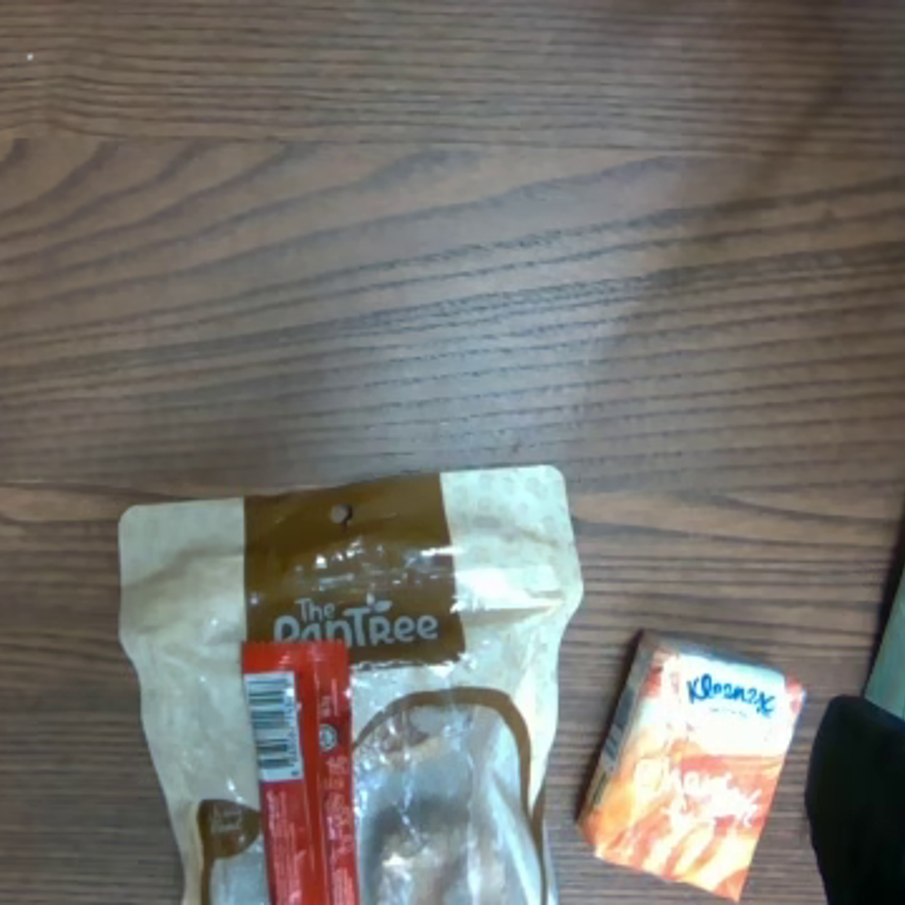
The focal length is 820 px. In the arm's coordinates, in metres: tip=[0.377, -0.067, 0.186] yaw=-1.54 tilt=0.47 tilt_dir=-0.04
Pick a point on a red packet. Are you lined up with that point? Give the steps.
Red packet: pixel (295, 674)
Going straight down, the gripper lands at: (340, 563)
Gap right in the picture ≈ -0.013 m
Gap up in the picture ≈ -0.033 m
Picture right, in the arm's axes = (cos(yaw), sin(yaw)) = (cos(-1.54), sin(-1.54)) = (0.031, -1.000)
Picture up, in the arm's axes = (-sin(yaw), cos(yaw)) = (1.000, 0.031)
Move = gap right · picture right + gap up · picture up = -0.013 · (0.031, -1.000) + (-0.033) · (1.000, 0.031) = (-0.033, 0.012) m
Goal = tip + move = (0.377, -0.067) + (-0.033, 0.012) = (0.344, -0.055) m
Distance to move = √((-0.033)² + 0.012²) = 0.035 m
Lined up (within 0.02 m)? 0.035 ≥ 0.02, so no
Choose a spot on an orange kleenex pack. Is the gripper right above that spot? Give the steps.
Orange kleenex pack: pixel (707, 707)
Going straight down, the gripper lands at: (340, 563)
Gap right in the picture ≈ 0.120 m
Gap up in the picture ≈ -0.045 m
Picture right, in the arm's axes = (cos(yaw), sin(yaw)) = (cos(-1.54), sin(-1.54)) = (0.031, -1.000)
Picture up, in the arm's axes = (-sin(yaw), cos(yaw)) = (1.000, 0.031)
Move = gap right · picture right + gap up · picture up = 0.120 · (0.031, -1.000) + (-0.045) · (1.000, 0.031) = (-0.041, -0.121) m
Goal = tip + move = (0.377, -0.067) + (-0.041, -0.121) = (0.336, -0.188) m
Distance to move = √((-0.041)² + (-0.121)²) = 0.128 m
Lined up (within 0.02 m)? 0.128 ≥ 0.02, so no
